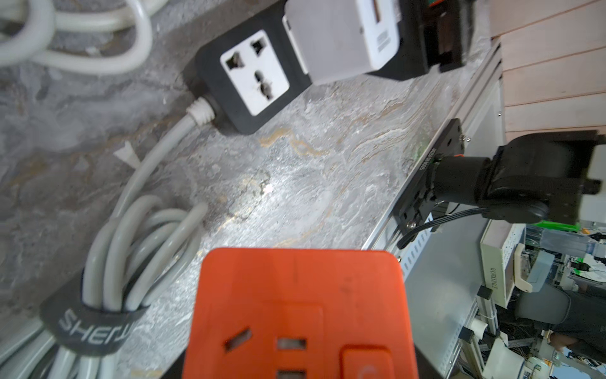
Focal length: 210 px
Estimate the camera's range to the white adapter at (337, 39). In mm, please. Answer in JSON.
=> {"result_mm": 118}
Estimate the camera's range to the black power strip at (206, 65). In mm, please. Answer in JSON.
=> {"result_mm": 112}
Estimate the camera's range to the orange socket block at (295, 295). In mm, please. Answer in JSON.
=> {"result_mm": 59}
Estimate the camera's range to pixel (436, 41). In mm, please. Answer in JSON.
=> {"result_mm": 122}
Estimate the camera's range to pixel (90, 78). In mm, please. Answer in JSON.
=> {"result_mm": 111}
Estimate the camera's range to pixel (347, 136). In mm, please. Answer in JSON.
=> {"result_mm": 222}
